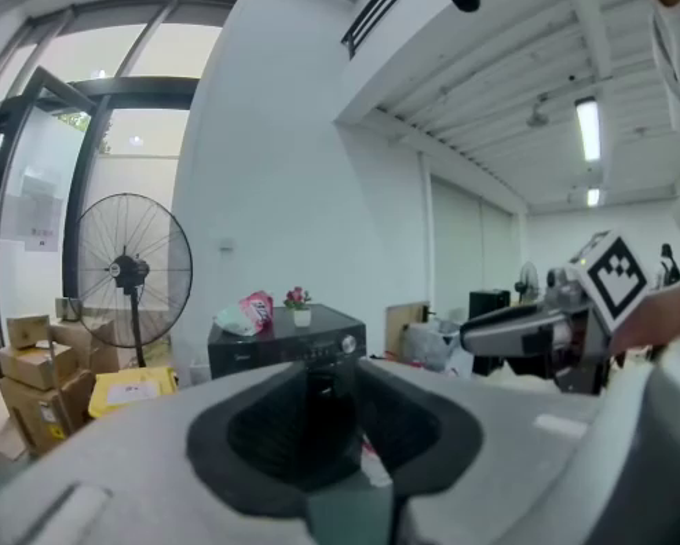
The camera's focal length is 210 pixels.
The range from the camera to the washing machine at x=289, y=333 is 0.7 meters.
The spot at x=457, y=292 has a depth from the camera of 2.7 meters.
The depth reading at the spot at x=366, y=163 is 1.7 meters.
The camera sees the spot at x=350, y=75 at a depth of 1.3 meters.
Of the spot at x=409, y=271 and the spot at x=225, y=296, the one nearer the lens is the spot at x=225, y=296.
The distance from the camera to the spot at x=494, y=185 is 3.0 meters.
